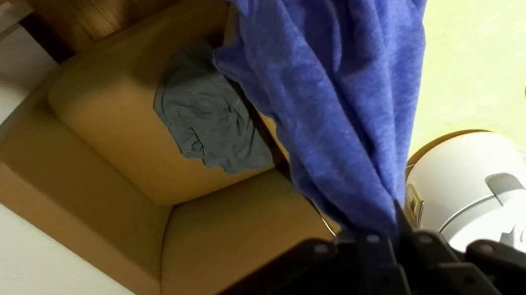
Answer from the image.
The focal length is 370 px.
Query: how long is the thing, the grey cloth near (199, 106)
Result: Estimated 36.7cm.
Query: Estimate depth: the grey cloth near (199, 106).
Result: Its depth is about 93.4cm.
